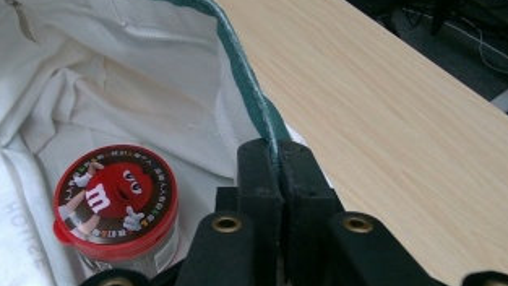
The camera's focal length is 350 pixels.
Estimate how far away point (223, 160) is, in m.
0.275
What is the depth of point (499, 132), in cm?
36.7
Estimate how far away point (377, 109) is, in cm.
36.3
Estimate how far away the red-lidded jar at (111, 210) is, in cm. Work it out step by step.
Real span ≈ 6.1 cm
Endpoints: (54, 210), (176, 210)
Span in the image = 176 - 54 = 122 px
Depth = focal length · real span / span in the image = 350 · 6.1 / 122 = 17.5 cm
